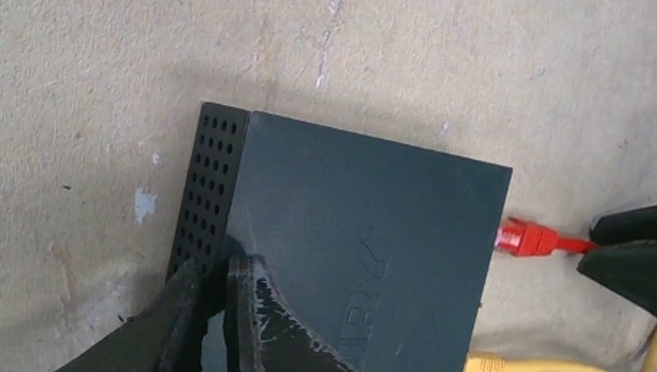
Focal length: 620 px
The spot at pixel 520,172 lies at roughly 24.8 cm from the camera.
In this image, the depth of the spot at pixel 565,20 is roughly 24.6 cm.
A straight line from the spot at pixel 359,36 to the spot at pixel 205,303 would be 9.5 cm long.
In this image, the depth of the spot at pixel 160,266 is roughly 16.3 cm.
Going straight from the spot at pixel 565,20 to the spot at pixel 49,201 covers 20.0 cm.
